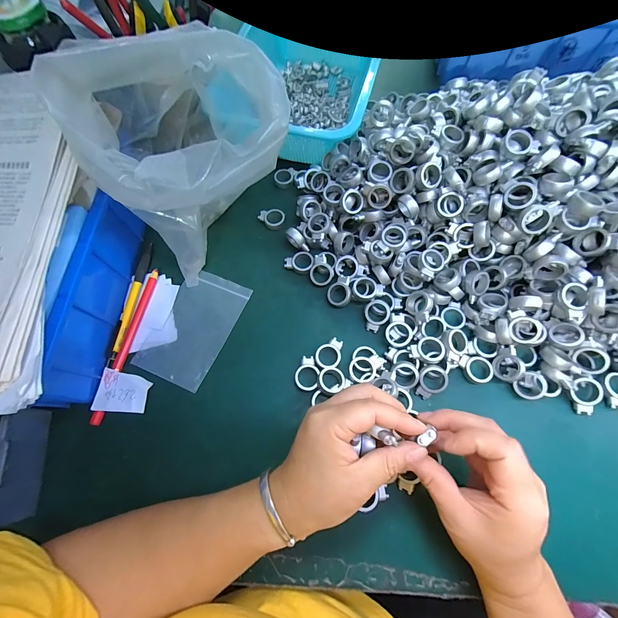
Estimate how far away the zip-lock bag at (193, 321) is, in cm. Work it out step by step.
Edge pixels: (221, 277), (161, 378)
Actual size parallel to the image plane ≈ 12.8 cm
Apparent size = √((221 − 161)² + (378 − 277)²) = 117 px
Focal length ≈ 300 px
Distance = focal length × actual size ÷ apparent size = 300 × 12.8 ÷ 117 = 32.8 cm
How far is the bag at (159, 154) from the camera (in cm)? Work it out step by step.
Edge pixels: (31, 68), (205, 262)
Actual size parallel to the image plane ≈ 25.7 cm
Apparent size = √((205 − 31)² + (262 − 68)²) = 261 px
Distance = focal length × actual size ÷ apparent size = 300 × 25.7 ÷ 261 = 29.5 cm
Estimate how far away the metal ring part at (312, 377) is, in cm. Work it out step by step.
Edge pixels: (305, 355), (305, 392)
Actual size parallel to the image plane ≈ 3.6 cm
Apparent size = 392 − 355 = 37 px
Distance = focal length × actual size ÷ apparent size = 300 × 3.6 ÷ 37 = 29.2 cm
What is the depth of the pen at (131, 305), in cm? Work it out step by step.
Edge pixels: (151, 242), (113, 369)
Actual size parallel to the image plane ≈ 14.7 cm
Apparent size = √((151 − 113)² + (369 − 242)²) = 133 px
Distance = focal length × actual size ÷ apparent size = 300 × 14.7 ÷ 133 = 33.2 cm
